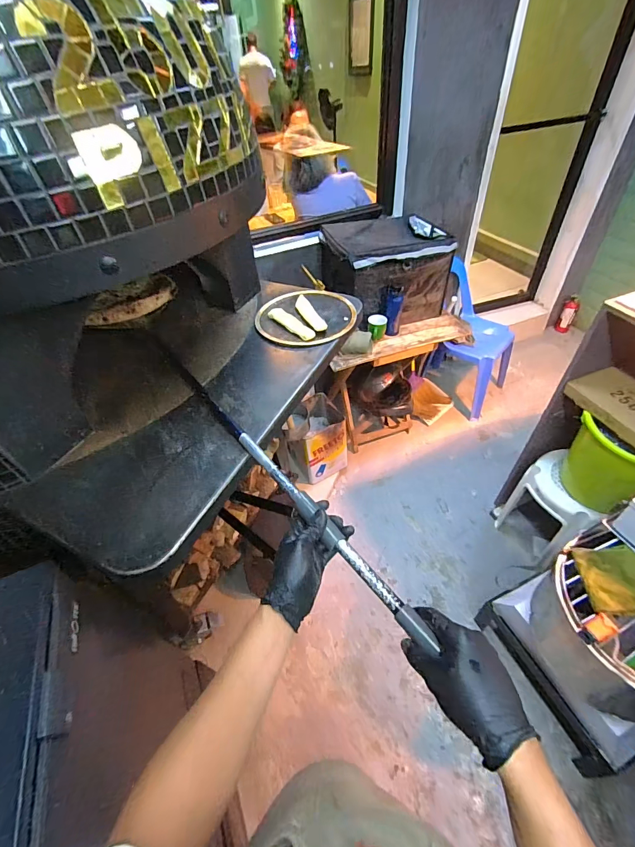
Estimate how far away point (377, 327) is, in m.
1.597
